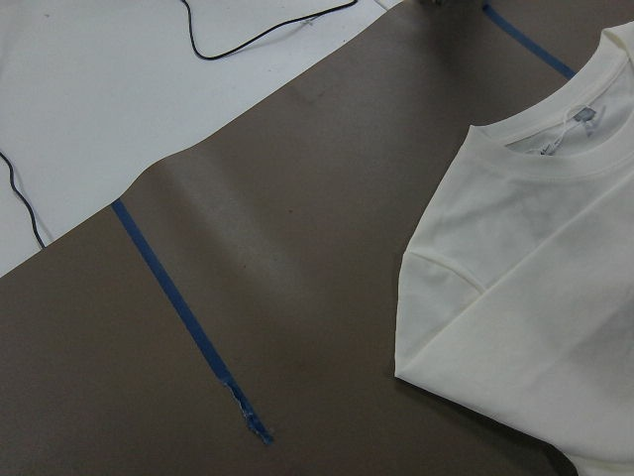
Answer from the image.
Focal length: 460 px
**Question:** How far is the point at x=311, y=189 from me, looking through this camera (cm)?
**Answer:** about 40.5cm

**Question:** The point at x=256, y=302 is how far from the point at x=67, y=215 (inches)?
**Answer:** about 12.4in

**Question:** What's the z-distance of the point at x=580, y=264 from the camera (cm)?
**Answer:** about 34.9cm

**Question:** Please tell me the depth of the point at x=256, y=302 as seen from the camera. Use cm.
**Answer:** about 37.2cm

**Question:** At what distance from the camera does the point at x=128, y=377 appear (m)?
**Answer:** about 0.363m

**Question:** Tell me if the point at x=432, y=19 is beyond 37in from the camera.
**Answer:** no

